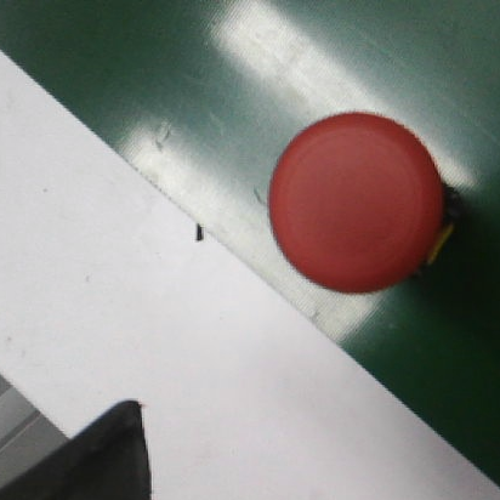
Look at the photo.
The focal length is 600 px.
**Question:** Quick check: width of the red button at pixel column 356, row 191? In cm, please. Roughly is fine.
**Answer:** roughly 3 centimetres

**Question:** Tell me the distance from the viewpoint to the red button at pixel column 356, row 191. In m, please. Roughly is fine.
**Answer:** The camera is 0.09 metres from the red button at pixel column 356, row 191.

